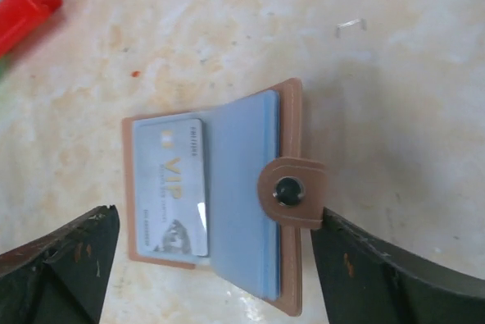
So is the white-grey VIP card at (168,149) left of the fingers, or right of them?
left
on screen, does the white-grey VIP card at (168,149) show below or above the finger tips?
above
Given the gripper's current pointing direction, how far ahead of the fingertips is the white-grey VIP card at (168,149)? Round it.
8 cm
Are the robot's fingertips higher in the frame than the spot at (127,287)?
yes
